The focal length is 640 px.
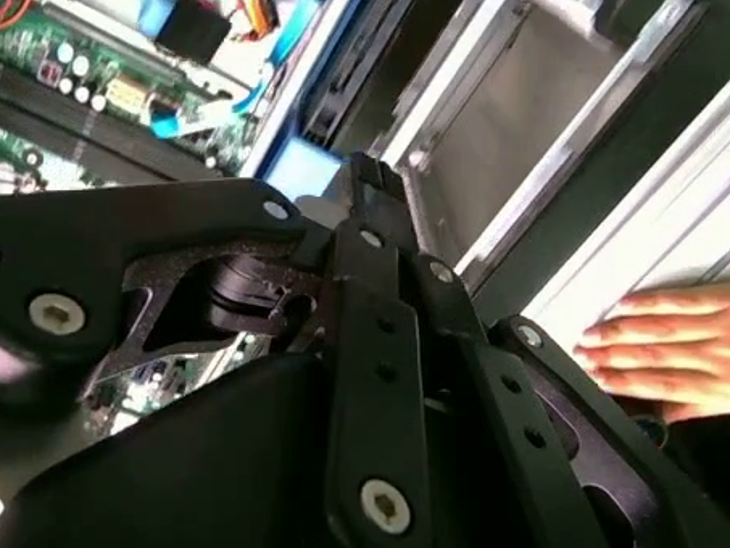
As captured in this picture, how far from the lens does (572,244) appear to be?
209 millimetres

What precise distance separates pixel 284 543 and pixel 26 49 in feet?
1.090

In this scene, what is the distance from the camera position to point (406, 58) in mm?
193

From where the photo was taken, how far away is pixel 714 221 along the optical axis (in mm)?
412

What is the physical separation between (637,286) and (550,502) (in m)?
0.395

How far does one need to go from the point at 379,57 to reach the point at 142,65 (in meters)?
0.187

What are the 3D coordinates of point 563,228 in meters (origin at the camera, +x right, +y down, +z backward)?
(0.063, -0.015, -0.206)

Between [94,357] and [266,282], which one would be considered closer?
[94,357]

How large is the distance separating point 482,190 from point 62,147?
0.229 metres

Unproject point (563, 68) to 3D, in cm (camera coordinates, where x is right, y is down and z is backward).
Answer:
(7.9, -8.2, -25.5)

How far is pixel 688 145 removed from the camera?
38.3 centimetres

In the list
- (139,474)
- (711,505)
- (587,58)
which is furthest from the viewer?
(587,58)

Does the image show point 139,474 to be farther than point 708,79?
No

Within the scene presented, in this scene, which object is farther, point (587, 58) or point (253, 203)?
point (587, 58)

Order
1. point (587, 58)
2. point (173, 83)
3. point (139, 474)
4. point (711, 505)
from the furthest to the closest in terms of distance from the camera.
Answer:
point (173, 83), point (587, 58), point (711, 505), point (139, 474)

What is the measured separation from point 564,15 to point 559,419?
136 millimetres

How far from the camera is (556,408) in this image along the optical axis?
11.5 centimetres

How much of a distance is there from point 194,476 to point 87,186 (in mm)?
335

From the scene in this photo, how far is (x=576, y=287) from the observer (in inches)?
17.25

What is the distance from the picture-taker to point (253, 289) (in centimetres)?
11.1

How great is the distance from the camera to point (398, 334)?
94mm

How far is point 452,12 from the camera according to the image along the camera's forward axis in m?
0.187

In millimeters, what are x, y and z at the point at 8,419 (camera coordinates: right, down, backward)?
(-39, 16, -68)
